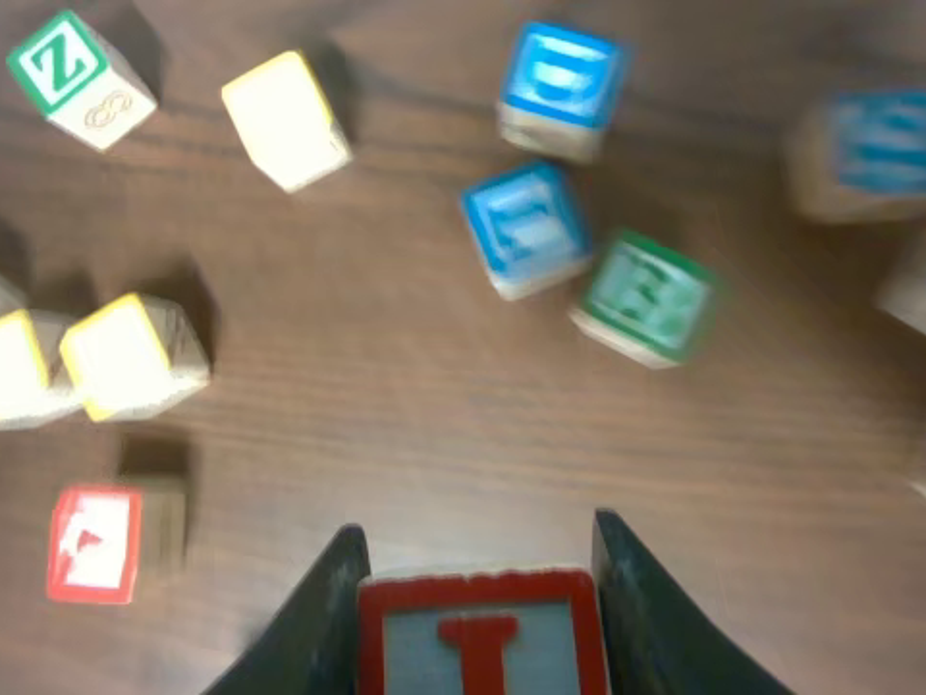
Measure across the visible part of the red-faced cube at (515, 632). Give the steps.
Real size ≈ 2.9 cm
Endpoints: (361, 632), (600, 632)
Size in the image = 600 − 361 = 239 px
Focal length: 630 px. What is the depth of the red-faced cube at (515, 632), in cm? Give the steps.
Distance from the camera = focal length × real size / size in the image = 630 × 2.9 / 239 = 7.6 cm
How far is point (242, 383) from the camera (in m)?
0.23
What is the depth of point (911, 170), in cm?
18.7
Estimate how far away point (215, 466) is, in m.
0.23
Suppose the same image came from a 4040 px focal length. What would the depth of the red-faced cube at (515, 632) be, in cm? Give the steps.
Distance from the camera = focal length × real size / size in the image = 4040 × 2.9 / 239 = 49.0 cm
